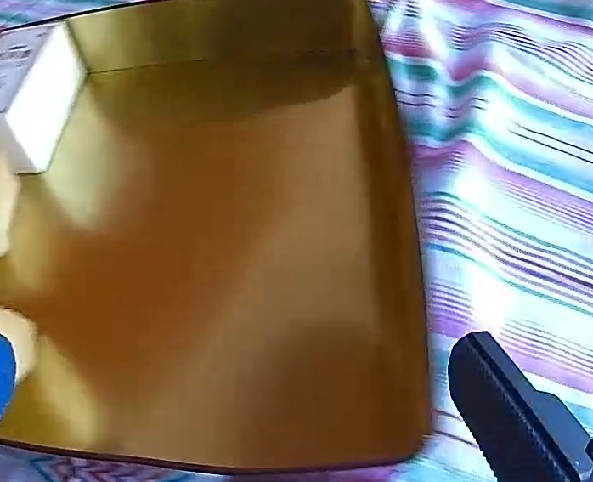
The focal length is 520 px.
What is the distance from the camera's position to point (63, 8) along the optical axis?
42.0cm

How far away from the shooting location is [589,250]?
241 mm

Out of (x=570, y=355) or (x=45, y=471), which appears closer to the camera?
(x=45, y=471)

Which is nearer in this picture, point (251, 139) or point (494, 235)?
point (494, 235)

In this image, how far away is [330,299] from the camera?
0.235 metres

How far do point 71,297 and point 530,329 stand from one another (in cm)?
22.0

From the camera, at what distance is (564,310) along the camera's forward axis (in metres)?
0.224

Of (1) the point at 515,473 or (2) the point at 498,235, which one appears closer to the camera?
(1) the point at 515,473

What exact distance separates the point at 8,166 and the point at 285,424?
0.223 metres

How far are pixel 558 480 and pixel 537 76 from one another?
0.308m

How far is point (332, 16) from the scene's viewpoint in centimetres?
31.1

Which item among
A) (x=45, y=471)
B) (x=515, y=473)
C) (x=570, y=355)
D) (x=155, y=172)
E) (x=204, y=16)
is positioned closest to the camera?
(x=515, y=473)

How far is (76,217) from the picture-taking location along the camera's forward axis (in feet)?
0.894

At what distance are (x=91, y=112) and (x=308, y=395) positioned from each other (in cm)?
23.5

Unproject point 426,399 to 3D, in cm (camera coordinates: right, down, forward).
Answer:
(4.1, 5.0, 15.5)

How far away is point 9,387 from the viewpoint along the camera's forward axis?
10.1cm

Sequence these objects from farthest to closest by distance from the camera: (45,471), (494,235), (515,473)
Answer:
(494,235) > (45,471) > (515,473)

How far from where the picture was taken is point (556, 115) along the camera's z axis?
29.4 centimetres

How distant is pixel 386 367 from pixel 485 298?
0.055 m

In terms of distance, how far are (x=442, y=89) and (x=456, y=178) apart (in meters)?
0.080

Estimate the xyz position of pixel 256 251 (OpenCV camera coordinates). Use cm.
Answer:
(-1.9, 0.5, 25.3)

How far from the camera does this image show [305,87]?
31.6 centimetres

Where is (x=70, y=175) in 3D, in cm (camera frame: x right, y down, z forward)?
(-13.5, -3.8, 29.1)
